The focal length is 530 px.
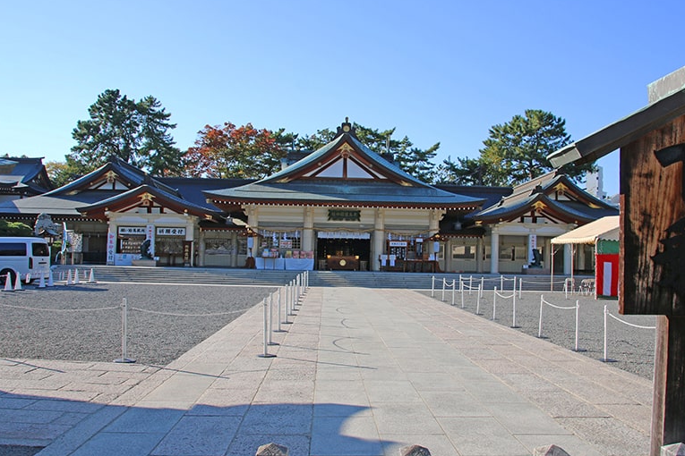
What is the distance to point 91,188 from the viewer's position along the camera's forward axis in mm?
37825

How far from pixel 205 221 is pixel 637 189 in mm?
31812

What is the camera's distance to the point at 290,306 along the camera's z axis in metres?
13.6

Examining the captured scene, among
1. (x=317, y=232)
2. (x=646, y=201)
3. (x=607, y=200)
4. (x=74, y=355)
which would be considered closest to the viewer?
(x=646, y=201)

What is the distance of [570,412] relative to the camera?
16.5 ft

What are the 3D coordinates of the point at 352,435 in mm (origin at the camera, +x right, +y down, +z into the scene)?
(84, 1739, 4351)

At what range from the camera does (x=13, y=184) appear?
37.7 metres

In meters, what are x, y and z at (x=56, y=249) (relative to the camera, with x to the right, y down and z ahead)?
(-19.30, 1.44, 36.49)

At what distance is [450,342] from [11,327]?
837 cm

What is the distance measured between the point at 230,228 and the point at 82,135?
96.7ft

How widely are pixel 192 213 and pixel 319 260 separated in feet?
27.5

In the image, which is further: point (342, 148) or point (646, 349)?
point (342, 148)

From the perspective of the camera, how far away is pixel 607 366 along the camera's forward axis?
23.8ft

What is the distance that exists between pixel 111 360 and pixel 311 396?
3475 millimetres

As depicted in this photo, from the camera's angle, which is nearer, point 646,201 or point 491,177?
point 646,201

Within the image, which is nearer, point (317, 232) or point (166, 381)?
point (166, 381)

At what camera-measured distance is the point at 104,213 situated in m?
32.0

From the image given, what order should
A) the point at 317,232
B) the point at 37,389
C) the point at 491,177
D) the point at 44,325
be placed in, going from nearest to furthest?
the point at 37,389
the point at 44,325
the point at 317,232
the point at 491,177

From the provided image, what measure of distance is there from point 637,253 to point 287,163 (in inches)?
1491

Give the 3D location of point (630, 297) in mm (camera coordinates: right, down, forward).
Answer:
(1707, 410, 3030)

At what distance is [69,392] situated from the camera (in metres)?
5.79

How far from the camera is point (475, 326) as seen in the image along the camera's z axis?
36.9 feet

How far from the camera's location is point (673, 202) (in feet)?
10.1
